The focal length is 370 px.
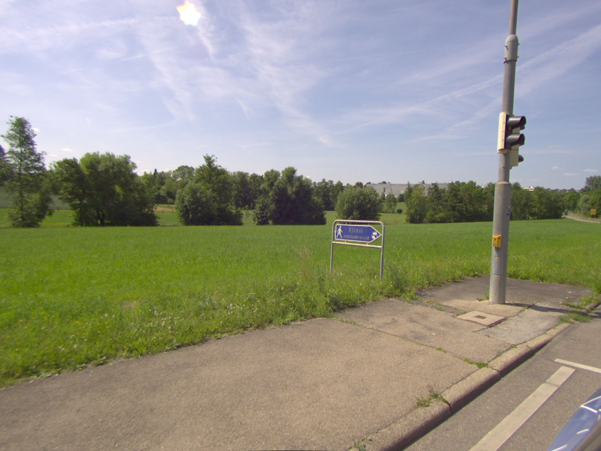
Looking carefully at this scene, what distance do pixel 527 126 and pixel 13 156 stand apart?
6618 centimetres

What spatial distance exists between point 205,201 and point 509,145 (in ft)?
229

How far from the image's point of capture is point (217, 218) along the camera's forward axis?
74.7 m

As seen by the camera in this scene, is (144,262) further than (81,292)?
Yes

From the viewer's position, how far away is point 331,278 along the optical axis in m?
7.39

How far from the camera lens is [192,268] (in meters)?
10.9

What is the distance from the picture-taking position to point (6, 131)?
5303 cm

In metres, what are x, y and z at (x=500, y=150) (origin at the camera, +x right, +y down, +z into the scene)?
(3.27, -1.18, 6.16)

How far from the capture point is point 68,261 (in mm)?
13286

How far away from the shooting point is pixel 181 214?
72.1 metres

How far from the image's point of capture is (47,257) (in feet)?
44.5

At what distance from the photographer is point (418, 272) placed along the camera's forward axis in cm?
816

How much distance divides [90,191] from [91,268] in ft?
201

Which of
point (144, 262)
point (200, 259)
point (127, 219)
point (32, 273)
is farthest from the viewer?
point (127, 219)

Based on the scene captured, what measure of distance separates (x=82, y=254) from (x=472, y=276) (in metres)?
14.4

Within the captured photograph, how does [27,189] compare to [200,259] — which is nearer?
[200,259]

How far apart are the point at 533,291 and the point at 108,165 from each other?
210 feet

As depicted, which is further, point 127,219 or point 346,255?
point 127,219

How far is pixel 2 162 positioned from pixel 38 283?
191 feet

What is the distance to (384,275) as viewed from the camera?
7487 millimetres

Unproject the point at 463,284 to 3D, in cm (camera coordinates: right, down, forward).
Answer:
(339, 118, 786)

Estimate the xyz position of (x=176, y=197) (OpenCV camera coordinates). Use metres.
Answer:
(-23.88, -5.27, 71.08)

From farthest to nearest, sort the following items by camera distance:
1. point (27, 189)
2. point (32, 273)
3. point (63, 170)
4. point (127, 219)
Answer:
point (127, 219) → point (63, 170) → point (27, 189) → point (32, 273)
